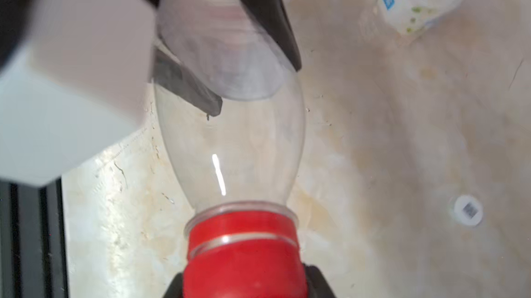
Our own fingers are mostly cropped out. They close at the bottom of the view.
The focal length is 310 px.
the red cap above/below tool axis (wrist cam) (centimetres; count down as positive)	-2.3
